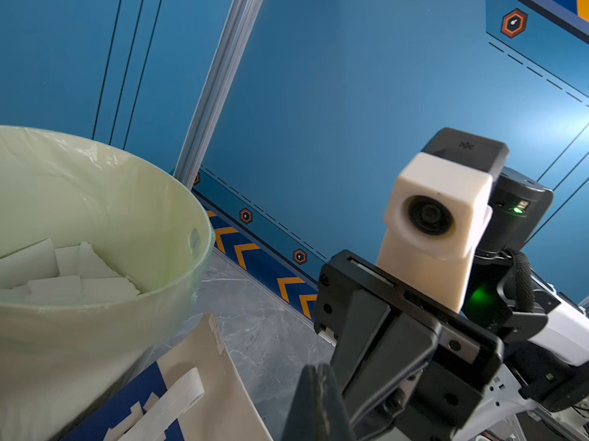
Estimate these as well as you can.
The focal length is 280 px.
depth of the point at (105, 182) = 418 mm
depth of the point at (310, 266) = 799 mm
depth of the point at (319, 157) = 711 mm
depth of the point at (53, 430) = 310 mm
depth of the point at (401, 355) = 122 mm
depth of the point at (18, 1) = 383 mm
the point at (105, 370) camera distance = 286 mm
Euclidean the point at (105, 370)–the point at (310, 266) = 563 mm
